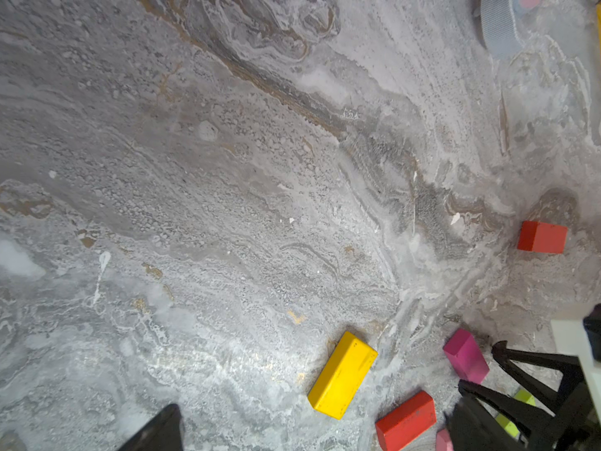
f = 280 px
To reach the red block at x=412, y=418, how far do I go left or right, up or down, forward or back? Answer: right 0.087 m, down 0.157 m, forward 0.104 m
distance from fingertips to the yellow block at x=331, y=394? Answer: 0.129 m
How far in front of the tool tip does the magenta block at x=461, y=349 sit along the gripper's axis, ignoring sideways offset? Answer: 0.139 m
Say whether the arm needs to shift left or right to align with the magenta block at x=461, y=349. Answer: right
